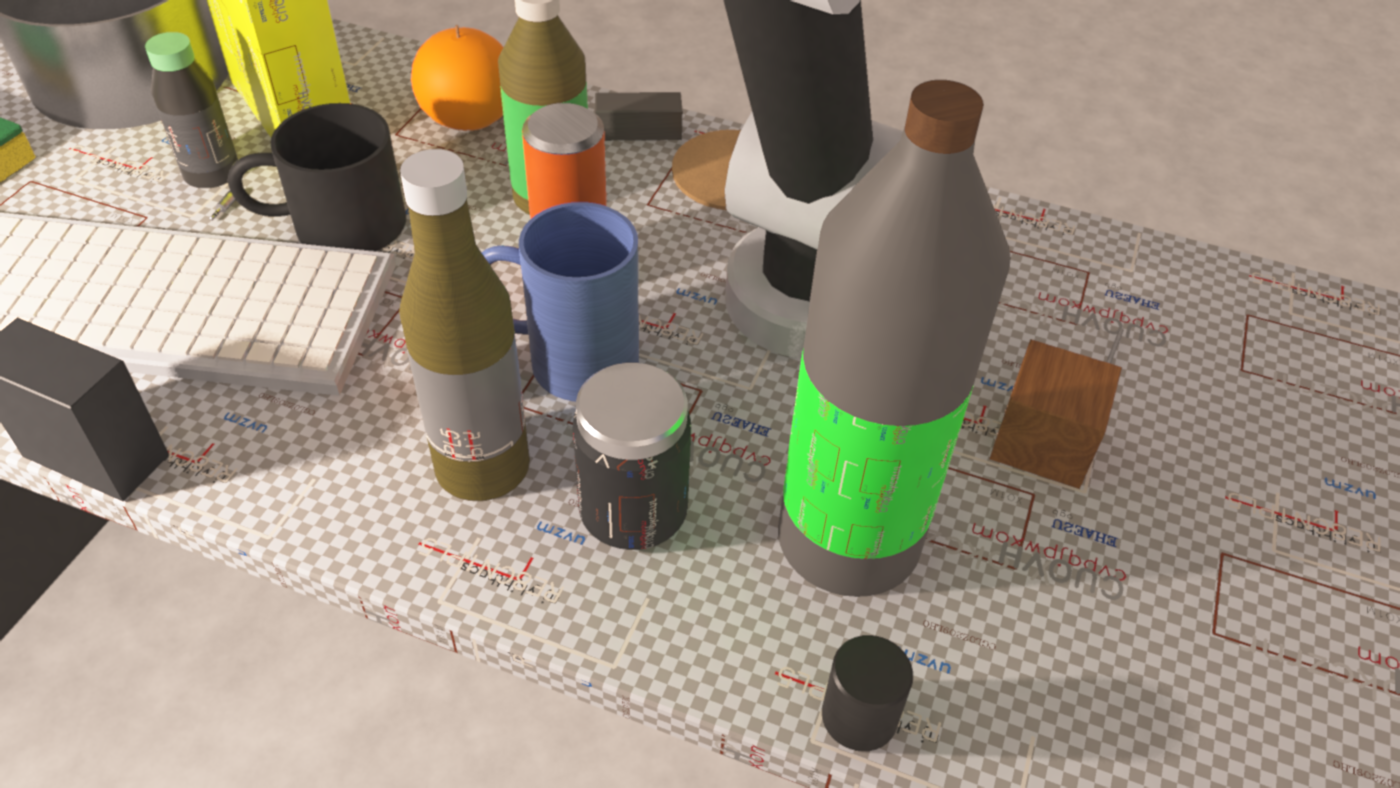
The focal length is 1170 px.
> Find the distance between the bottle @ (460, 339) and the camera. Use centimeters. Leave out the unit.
61.8
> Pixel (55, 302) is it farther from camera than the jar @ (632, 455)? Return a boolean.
true
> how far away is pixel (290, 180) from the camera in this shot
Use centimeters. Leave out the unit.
81.9
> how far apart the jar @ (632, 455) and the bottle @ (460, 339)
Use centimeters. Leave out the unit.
11.0
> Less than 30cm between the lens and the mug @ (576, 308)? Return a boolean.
false
